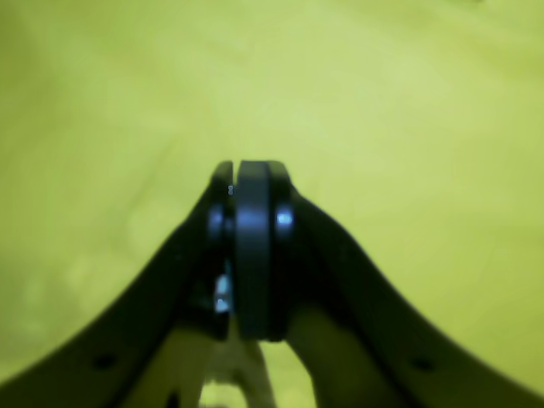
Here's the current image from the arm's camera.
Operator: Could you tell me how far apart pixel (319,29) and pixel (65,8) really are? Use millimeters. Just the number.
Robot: 139
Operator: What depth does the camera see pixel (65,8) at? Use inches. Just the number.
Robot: 8.6
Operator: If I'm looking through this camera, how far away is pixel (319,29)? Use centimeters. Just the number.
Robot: 24.8
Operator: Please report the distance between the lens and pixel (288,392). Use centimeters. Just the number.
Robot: 20.5
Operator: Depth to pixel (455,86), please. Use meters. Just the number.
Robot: 0.263
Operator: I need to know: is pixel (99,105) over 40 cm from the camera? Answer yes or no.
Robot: no
